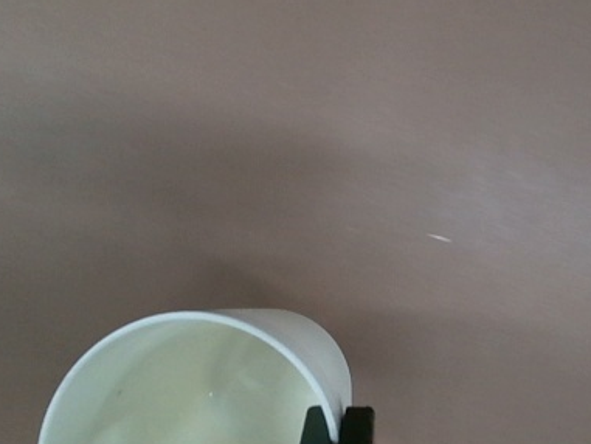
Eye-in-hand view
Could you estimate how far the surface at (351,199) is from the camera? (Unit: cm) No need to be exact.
27 centimetres
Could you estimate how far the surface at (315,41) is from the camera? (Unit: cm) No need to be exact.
27 centimetres
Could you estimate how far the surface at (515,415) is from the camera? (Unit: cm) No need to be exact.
27 centimetres
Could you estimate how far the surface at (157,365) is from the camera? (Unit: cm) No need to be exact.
19 centimetres
